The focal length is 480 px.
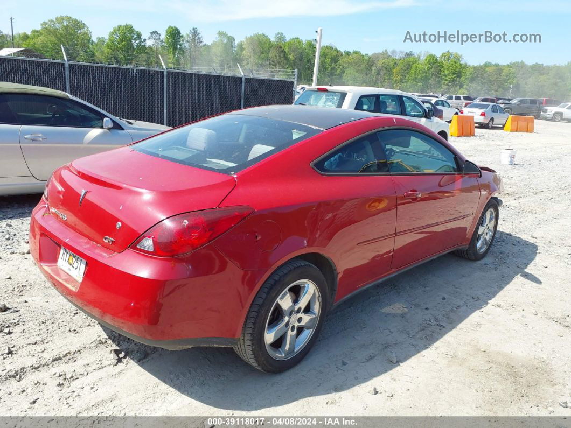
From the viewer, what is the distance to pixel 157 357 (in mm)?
3049

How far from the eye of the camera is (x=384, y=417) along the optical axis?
8.73 ft

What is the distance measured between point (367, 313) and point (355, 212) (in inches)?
42.4

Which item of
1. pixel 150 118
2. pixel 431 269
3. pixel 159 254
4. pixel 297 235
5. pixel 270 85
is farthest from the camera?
pixel 270 85

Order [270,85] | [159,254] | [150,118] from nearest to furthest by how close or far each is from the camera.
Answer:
1. [159,254]
2. [150,118]
3. [270,85]

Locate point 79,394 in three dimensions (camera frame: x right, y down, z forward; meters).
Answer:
(-1.14, 1.00, 2.64)

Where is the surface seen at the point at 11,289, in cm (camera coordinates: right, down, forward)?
(-215, 59, 373)

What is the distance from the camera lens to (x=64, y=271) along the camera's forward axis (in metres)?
2.74

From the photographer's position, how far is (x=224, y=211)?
2496 mm

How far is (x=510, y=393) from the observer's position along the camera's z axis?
296 centimetres

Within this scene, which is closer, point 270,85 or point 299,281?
point 299,281

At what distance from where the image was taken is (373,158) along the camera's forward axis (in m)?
3.55

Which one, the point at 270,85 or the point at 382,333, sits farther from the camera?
the point at 270,85

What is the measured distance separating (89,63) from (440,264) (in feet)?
39.1

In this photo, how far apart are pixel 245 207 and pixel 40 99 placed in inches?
185

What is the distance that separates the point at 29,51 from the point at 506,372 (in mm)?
34969

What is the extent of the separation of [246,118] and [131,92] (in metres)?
11.9

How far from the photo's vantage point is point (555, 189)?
31.6 feet

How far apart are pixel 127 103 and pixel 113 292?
1317 cm

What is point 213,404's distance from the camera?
2660mm

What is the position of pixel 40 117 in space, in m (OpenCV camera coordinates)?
(-3.09, -1.22, 5.99)

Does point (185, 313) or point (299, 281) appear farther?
point (299, 281)

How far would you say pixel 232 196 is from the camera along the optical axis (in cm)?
260
